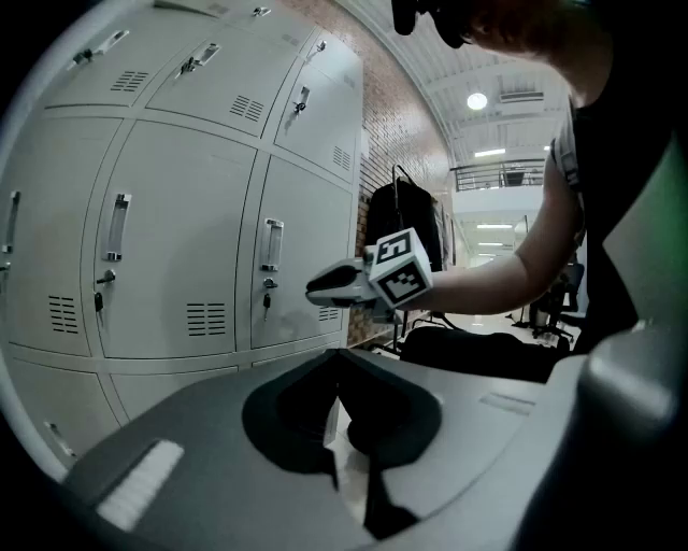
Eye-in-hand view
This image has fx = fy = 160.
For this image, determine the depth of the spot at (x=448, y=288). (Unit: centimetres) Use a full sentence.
Measured from the camera, the spot at (x=448, y=288) is 24.5cm away.
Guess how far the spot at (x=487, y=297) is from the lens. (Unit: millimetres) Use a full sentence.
The spot at (x=487, y=297) is at a depth of 220mm.
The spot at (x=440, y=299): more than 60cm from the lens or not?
no
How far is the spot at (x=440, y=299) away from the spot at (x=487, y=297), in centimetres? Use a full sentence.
The spot at (x=487, y=297) lies at a distance from the spot at (x=440, y=299) of about 8.3cm.
